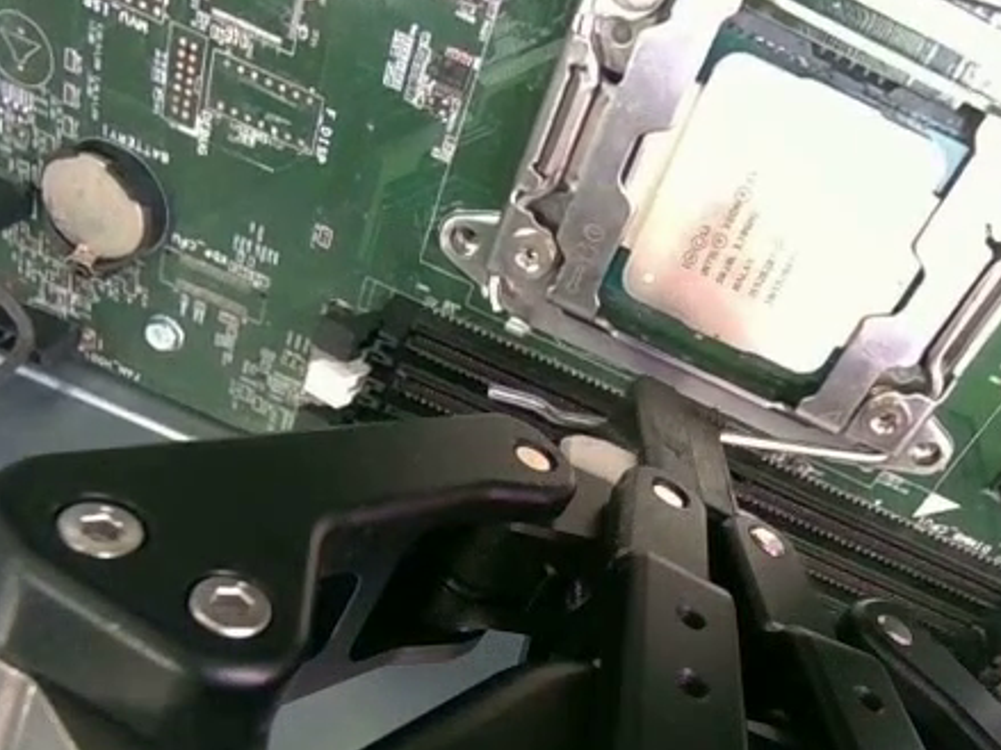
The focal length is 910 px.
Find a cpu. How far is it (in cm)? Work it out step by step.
Location: (810, 215)
Opposite edges: (720, 341), (847, 96)
Size in pixels = √((847 − 720)² + (341 − 96)²) = 276 px
Actual size ≈ 4.4 cm
Depth = focal length × actual size ÷ size in pixels = 910 × 4.4 ÷ 276 = 14.5 cm
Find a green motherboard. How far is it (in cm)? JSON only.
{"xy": [304, 190], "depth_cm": 16.5}
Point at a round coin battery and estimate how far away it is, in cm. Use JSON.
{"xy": [101, 204], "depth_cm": 16.7}
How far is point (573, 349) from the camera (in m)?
0.174
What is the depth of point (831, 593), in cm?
19.2
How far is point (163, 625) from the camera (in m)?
0.067
